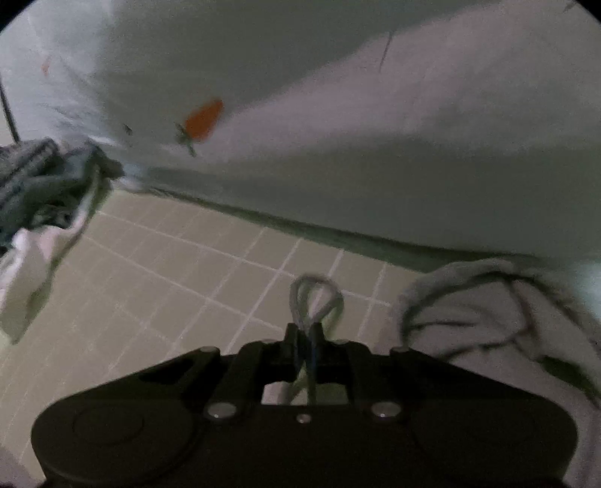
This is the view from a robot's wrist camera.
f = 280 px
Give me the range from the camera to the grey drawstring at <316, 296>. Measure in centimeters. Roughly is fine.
Around 20 cm
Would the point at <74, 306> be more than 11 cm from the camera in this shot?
Yes
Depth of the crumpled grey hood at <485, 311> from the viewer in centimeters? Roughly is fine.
Around 15 cm
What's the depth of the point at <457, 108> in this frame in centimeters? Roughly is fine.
Around 11 cm
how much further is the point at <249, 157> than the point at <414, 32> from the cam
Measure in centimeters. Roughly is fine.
Around 10 cm
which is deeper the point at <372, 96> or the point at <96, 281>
The point at <96, 281>
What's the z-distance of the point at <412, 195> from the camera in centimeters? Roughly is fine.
Around 17 cm
